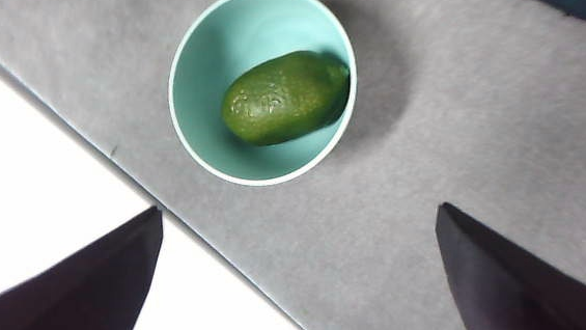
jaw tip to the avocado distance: 15.0 cm.
